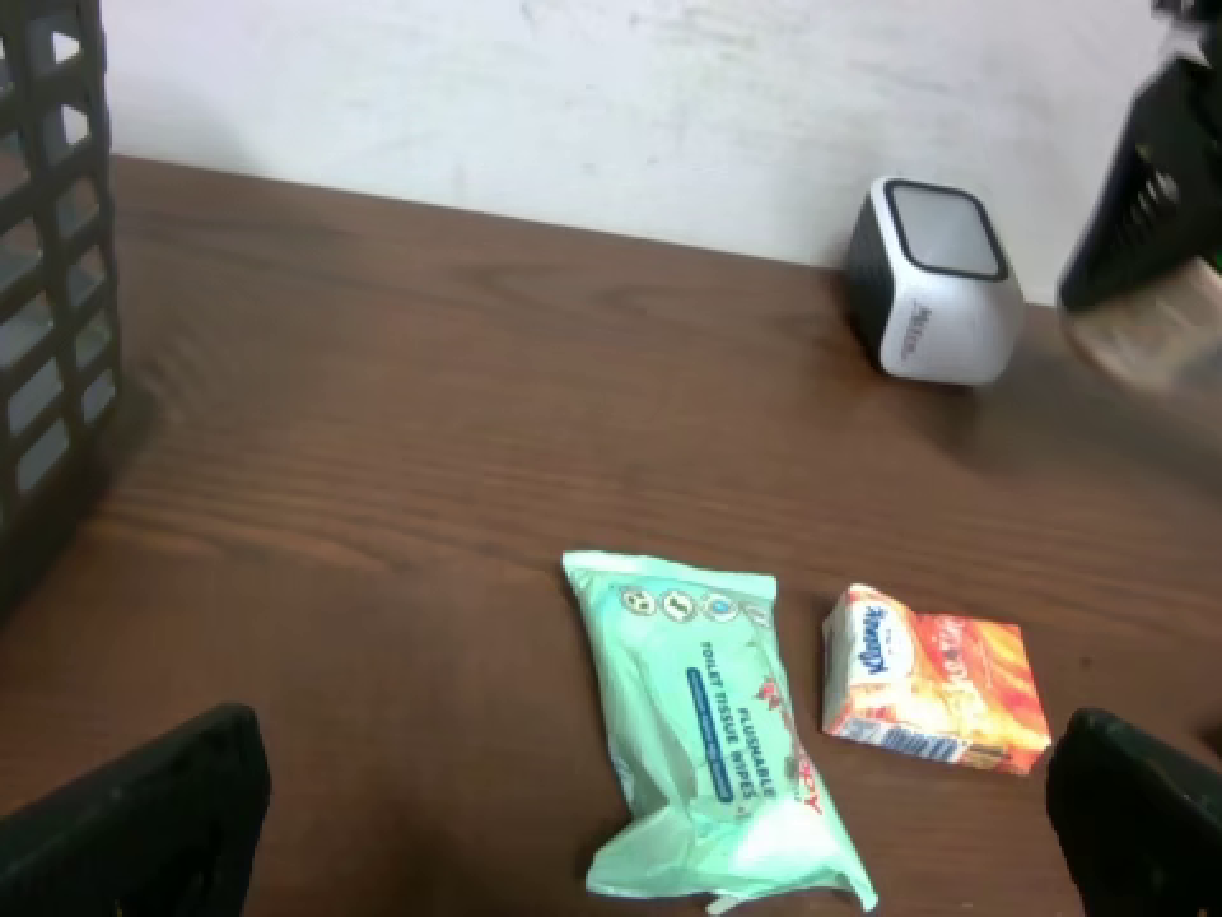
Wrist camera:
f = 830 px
### How wide is the orange packet located at (933,689), so I know how far to open the claw?
Approx. 5.1 cm

### Seen from the camera, which is farther off, the orange packet located at (933,689) or the wipes packet located at (734,836)?
The orange packet

### The orange packet located at (933,689): how long?
Approx. 7.5 cm

